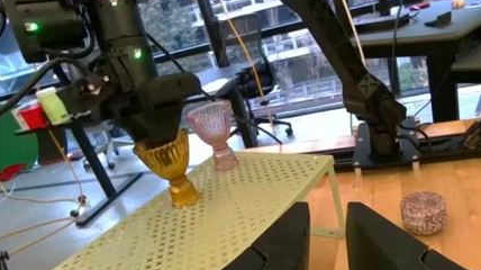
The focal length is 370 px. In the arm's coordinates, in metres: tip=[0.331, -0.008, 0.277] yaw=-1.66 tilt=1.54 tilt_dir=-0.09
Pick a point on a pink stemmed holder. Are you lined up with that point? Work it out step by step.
Pink stemmed holder: pixel (210, 127)
Spot straight below the gripper: below the picture
Offset right in the picture ≈ -0.137 m
Offset up in the picture ≈ 0.379 m
Picture right, in the arm's axes = (cos(yaw), sin(yaw)) = (cos(-1.66), sin(-1.66)) = (-0.089, -0.996)
Picture up, in the arm's axes = (-sin(yaw), cos(yaw)) = (0.996, -0.089)
Move = offset right × picture right + offset up × picture up = -0.137 × (-0.089, -0.996) + 0.379 × (0.996, -0.089) = (0.390, 0.103) m
Target = tip + move = (0.331, -0.008) + (0.390, 0.103) = (0.721, 0.095) m
Length of the move = √(0.390² + 0.103²) = 0.403 m
Lined up (within 0.02 m)? 0.403 ≥ 0.02, so no
